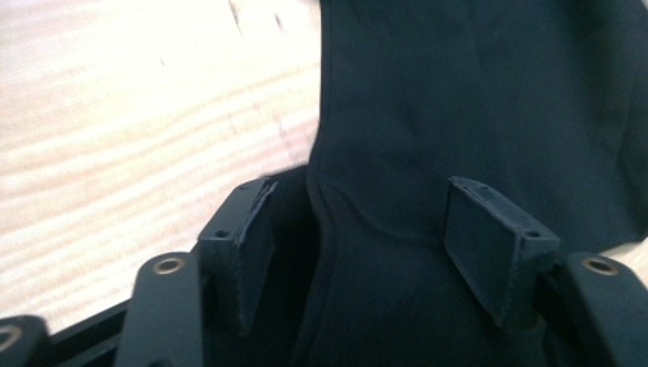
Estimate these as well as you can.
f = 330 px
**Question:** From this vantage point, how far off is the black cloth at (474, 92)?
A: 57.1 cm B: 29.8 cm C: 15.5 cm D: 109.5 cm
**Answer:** C

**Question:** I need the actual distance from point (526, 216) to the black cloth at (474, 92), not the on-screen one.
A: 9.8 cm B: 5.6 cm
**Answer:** A

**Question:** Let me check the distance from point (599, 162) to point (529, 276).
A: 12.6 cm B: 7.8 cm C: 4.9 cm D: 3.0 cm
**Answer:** B

